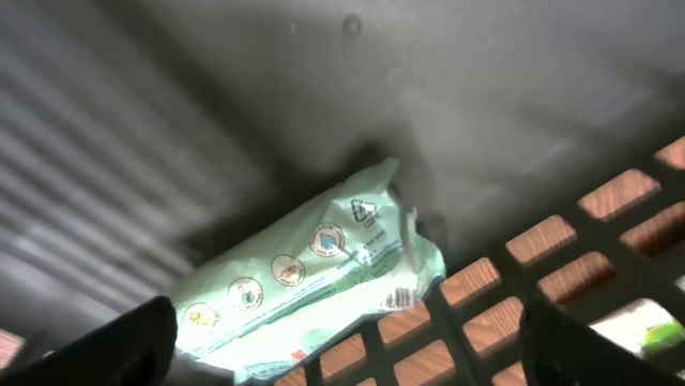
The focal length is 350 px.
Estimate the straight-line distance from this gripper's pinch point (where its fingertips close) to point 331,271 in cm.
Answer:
3.2

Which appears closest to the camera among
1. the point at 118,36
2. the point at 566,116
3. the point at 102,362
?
the point at 102,362

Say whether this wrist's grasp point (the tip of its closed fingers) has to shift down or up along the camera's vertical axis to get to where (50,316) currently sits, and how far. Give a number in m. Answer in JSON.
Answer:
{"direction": "down", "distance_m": 0.022}

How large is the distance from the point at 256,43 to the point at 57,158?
8.5 centimetres

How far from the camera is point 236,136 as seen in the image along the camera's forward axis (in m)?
0.13

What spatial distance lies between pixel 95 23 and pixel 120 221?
75mm

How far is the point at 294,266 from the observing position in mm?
127

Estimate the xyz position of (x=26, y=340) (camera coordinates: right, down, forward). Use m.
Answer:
(-0.133, 0.061, 0.144)

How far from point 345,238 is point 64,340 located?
141mm

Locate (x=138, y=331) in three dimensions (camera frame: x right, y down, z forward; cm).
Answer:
(-4.7, 3.2, 7.9)

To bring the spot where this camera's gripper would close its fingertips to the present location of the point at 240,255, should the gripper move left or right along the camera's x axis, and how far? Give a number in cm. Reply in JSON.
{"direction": "left", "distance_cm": 3.9}

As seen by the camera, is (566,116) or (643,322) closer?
(643,322)

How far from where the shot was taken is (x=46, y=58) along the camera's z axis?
0.11m

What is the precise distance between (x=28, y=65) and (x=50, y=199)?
0.167 feet

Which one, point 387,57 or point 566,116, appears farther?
point 566,116

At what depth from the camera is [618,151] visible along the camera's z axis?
0.16m

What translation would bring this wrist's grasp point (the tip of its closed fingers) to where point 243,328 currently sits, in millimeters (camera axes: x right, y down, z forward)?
(-37, 16, 34)

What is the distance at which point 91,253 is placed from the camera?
0.487 ft

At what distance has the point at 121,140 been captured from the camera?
12.7 cm

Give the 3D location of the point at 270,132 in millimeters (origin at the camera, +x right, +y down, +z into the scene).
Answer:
(-29, -24, 135)

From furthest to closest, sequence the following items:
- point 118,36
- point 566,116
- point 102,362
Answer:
point 566,116
point 118,36
point 102,362

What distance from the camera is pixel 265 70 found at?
0.405 ft

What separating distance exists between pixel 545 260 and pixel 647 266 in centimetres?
3.4

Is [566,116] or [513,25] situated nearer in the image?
[513,25]

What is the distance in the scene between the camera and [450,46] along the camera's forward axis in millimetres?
130

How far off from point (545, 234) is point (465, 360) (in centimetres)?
6.8

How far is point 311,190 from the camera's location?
0.494 feet
